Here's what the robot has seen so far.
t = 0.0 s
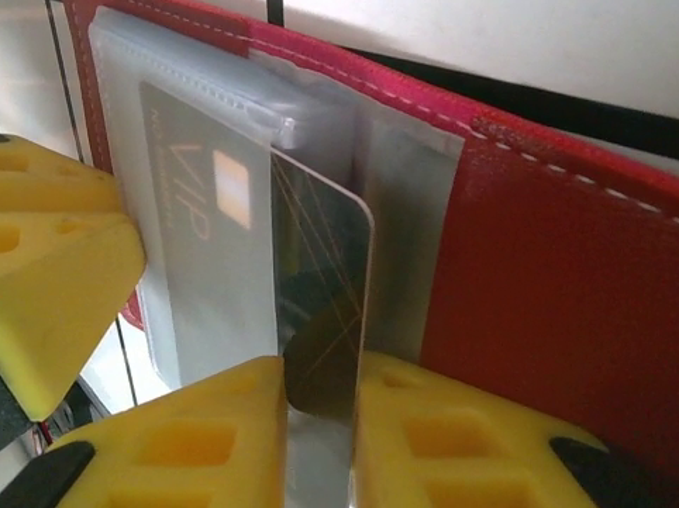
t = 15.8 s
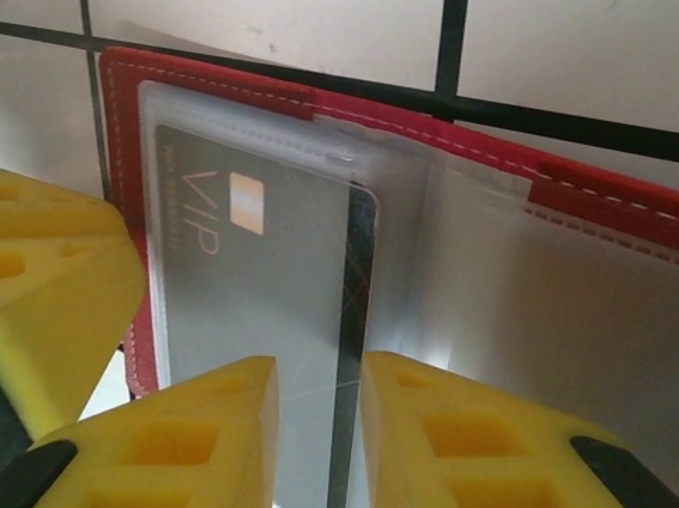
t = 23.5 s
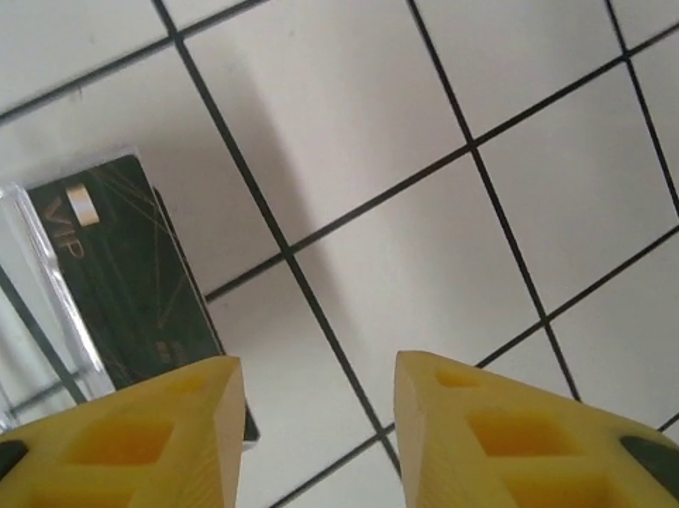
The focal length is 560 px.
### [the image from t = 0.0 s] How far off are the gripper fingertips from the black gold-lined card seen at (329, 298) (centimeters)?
The gap is 2.4 centimetres.

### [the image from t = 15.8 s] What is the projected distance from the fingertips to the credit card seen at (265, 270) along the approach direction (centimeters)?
Approximately 2.2 centimetres.

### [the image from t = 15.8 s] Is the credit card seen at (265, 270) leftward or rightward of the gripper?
Left, no doubt.

